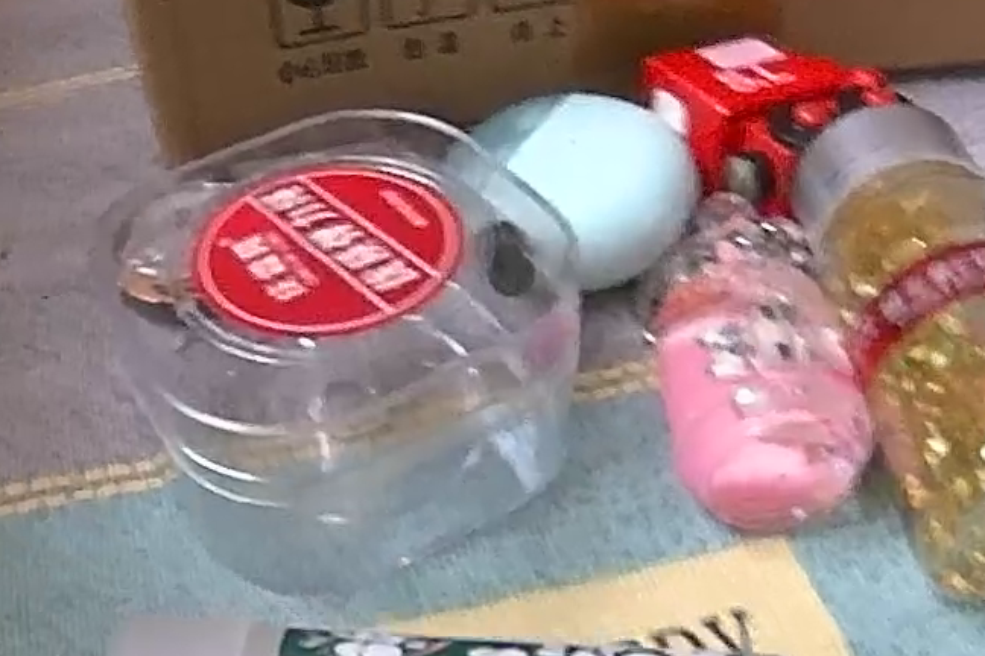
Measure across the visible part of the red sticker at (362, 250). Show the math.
Actual size ≈ 4.4 cm
Edge pixels: (192, 250), (461, 250)
Apparent size = 461 - 192 = 269 px
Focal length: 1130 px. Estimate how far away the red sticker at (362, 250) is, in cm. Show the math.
Distance from the camera = focal length × actual size / apparent size = 1130 × 4.4 / 269 = 18.5 cm
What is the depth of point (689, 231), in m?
0.228
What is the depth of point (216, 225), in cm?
18.5
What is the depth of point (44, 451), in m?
0.205
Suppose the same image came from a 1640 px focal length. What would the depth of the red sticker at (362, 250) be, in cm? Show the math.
Distance from the camera = focal length × actual size / apparent size = 1640 × 4.4 / 269 = 26.8 cm
